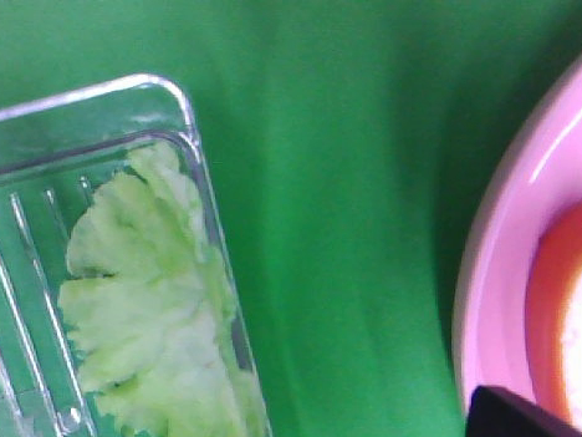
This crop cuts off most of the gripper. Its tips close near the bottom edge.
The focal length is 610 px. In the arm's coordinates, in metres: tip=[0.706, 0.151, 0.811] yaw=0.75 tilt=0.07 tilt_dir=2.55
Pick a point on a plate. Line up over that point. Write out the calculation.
Plate: pixel (561, 162)
Spot straight below the gripper: (219, 314)
Error right in the image ≈ 0.092 m
Error up in the image ≈ 0.046 m
Image right, in the arm's axes = (cos(yaw), sin(yaw)) = (cos(0.75), sin(0.75)) = (0.732, 0.682)
Image up, in the arm's axes = (-sin(yaw), cos(yaw)) = (-0.682, 0.732)
Move = error right × image right + error up × image up = 0.092 × (0.732, 0.682) + 0.046 × (-0.682, 0.732) = (0.036, 0.096) m
New position = tip + move = (0.706, 0.151) + (0.036, 0.096) = (0.742, 0.247) m
Distance to move = √(0.036² + 0.096²) = 0.103 m
Lined up already (within 0.02 m)? 0.103 ≥ 0.02, so no
